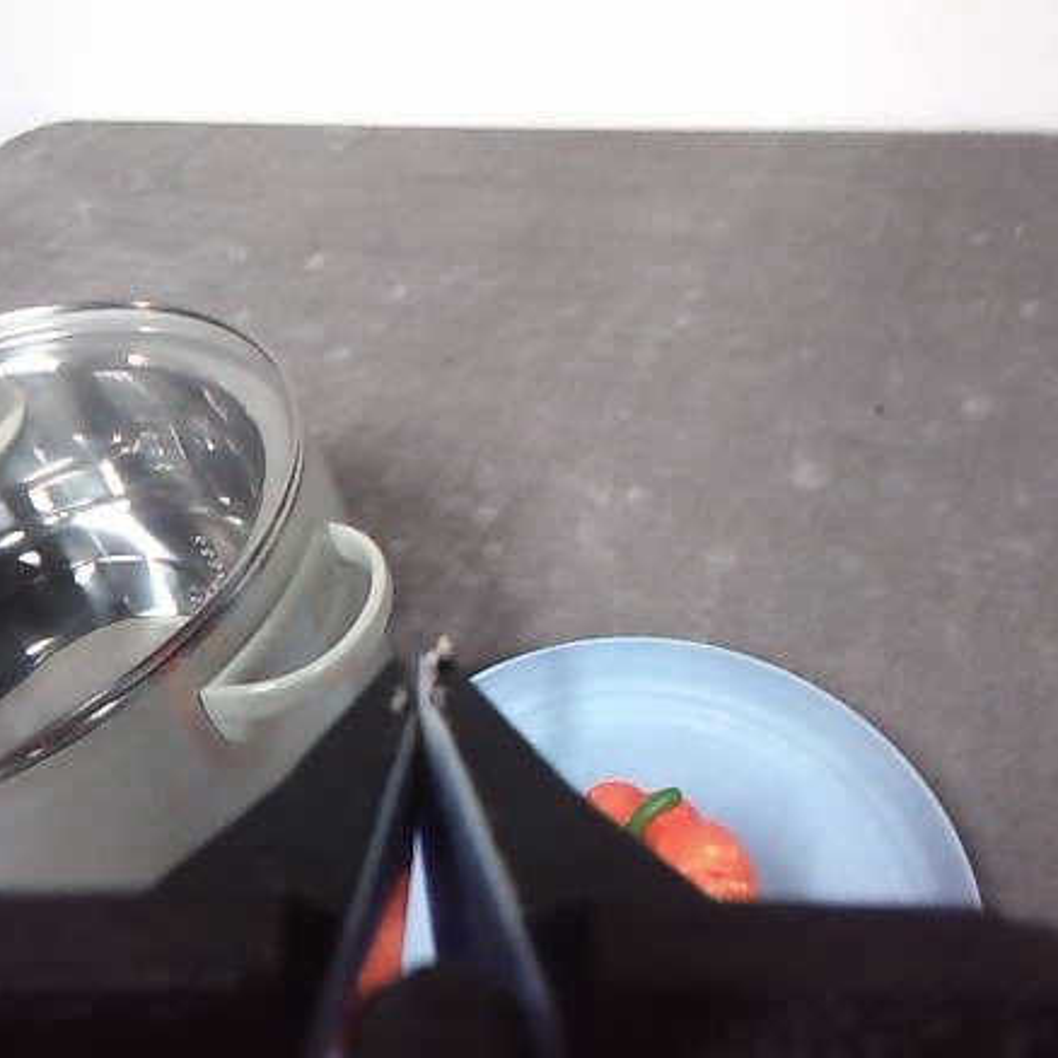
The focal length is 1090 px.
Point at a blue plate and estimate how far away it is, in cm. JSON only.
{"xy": [839, 822], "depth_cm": 36.1}
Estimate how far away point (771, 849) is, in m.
0.36
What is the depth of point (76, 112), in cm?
101.6
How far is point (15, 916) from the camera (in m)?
0.06
